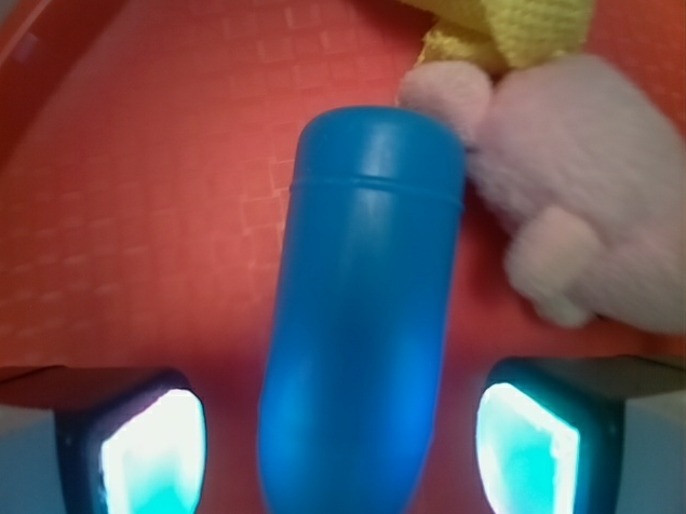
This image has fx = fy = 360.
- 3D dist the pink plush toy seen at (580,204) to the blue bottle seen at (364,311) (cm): 4.2
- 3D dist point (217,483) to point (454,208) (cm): 9.2
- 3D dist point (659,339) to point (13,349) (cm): 18.3
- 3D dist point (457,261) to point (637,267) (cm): 3.9
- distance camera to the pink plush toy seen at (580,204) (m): 0.062
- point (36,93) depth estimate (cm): 8.4
